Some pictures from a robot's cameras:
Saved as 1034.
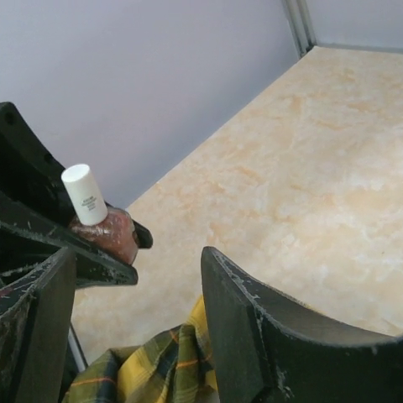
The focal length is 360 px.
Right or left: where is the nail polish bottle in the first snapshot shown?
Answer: left
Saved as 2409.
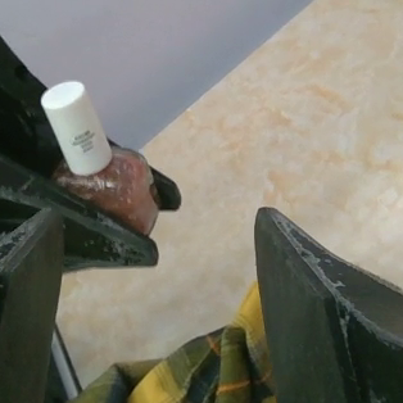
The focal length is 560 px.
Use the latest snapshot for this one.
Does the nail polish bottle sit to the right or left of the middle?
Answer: left
